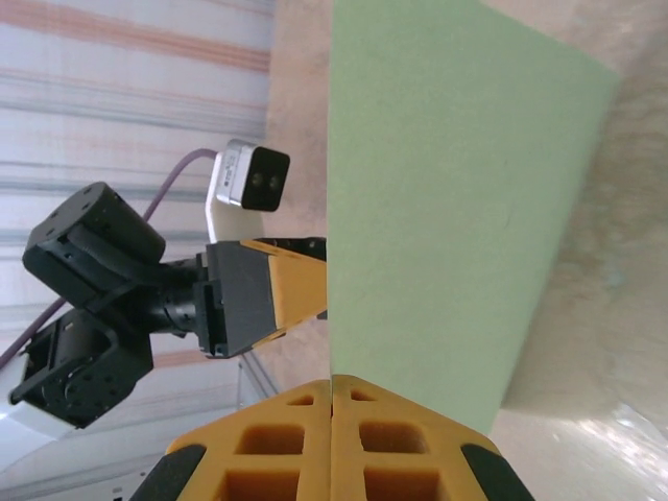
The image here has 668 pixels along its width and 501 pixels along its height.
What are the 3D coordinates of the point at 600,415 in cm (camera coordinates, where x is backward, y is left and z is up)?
(-20.3, -13.4, -8.4)

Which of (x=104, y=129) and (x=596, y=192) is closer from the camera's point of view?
(x=596, y=192)

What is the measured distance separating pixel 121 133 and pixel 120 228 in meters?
0.40

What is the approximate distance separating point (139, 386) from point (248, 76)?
1.819 ft

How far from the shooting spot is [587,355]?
20.9cm

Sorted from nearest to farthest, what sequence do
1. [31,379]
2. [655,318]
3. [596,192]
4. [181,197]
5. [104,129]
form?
[655,318], [596,192], [31,379], [104,129], [181,197]

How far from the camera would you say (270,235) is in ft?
2.08

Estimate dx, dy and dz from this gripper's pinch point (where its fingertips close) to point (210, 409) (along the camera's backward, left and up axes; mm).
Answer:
(-691, 233, -276)

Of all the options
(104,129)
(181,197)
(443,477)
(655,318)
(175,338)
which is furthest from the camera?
(175,338)

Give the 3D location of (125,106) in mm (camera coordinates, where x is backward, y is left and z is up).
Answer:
(-581, 293, 201)

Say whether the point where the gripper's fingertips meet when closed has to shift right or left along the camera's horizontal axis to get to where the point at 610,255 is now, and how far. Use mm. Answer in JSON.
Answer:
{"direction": "right", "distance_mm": 134}

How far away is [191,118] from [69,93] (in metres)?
0.16

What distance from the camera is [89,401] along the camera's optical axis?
28.5 centimetres

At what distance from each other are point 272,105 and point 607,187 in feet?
1.66

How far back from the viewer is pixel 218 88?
2.056 ft

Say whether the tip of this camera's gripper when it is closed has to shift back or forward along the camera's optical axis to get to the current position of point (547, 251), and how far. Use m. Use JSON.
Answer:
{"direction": "forward", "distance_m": 0.122}

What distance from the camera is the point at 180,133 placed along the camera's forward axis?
0.62 m

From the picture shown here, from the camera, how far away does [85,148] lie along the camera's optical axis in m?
0.57

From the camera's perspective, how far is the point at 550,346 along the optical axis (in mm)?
226

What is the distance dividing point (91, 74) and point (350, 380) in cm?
62.9

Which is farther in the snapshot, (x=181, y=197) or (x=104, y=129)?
(x=181, y=197)

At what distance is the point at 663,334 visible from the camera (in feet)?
0.59

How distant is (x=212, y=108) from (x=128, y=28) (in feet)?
0.48

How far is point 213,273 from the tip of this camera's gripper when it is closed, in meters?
0.14

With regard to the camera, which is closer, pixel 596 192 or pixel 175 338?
pixel 596 192

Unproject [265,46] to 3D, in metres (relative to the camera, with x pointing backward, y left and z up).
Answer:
(-0.638, 0.103, 0.314)

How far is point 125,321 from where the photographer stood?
0.30m
